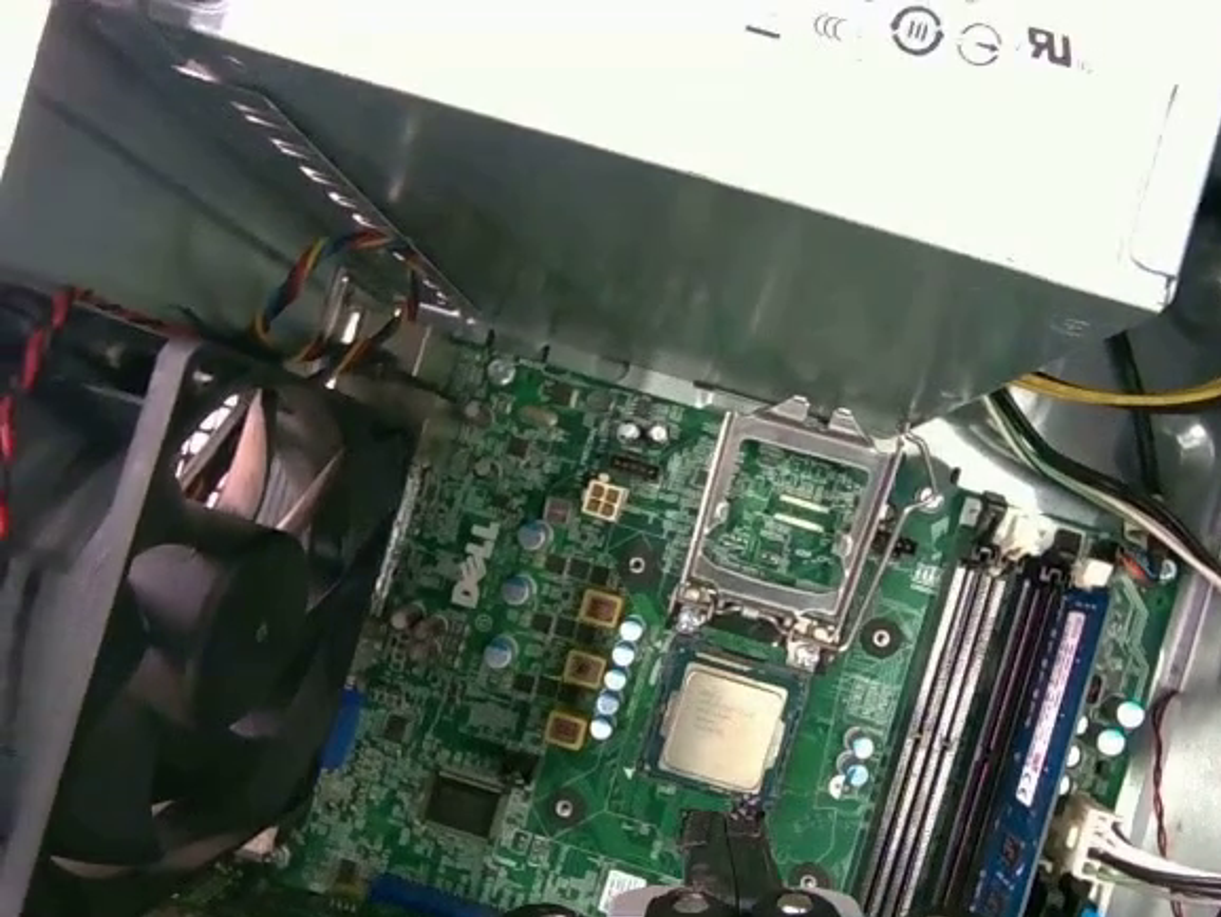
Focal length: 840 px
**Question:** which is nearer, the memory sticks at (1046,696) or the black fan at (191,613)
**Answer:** The black fan.

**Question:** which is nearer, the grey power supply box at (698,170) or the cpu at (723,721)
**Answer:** The grey power supply box.

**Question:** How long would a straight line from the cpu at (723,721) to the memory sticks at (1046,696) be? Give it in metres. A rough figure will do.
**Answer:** 0.09 metres.

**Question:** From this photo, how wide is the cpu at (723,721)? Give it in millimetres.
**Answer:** 34 millimetres.

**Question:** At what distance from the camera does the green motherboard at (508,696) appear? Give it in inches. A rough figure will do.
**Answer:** 10 inches.

